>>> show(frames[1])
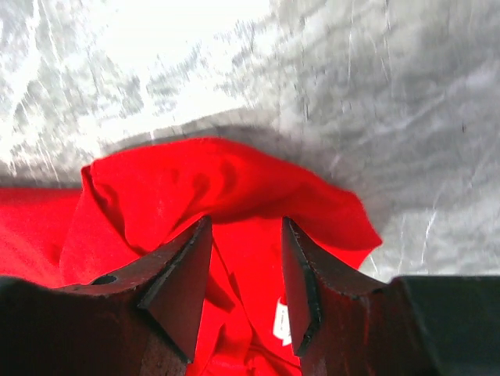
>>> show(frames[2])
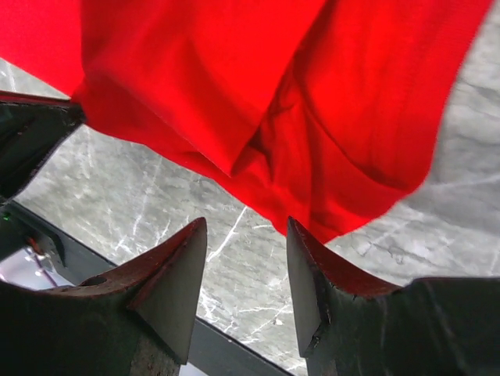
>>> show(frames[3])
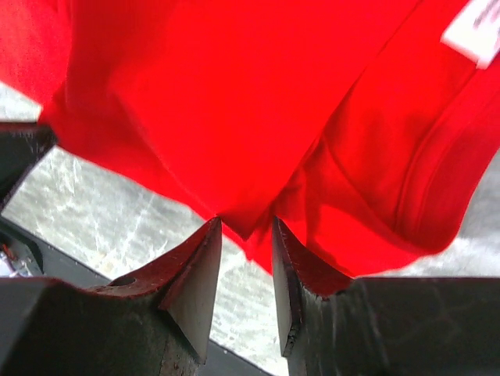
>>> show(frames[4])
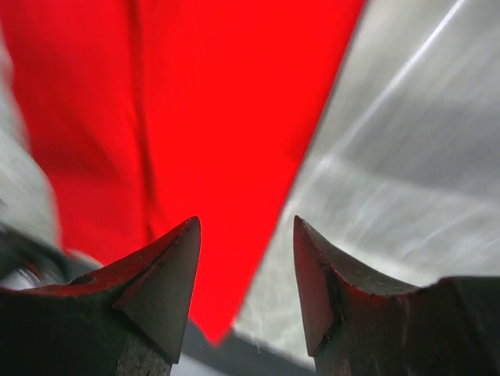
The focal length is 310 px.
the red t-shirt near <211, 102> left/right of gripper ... Left.
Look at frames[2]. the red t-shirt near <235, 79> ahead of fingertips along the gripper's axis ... 1.9 in.
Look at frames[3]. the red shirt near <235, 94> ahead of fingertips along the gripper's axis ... 1.5 in.
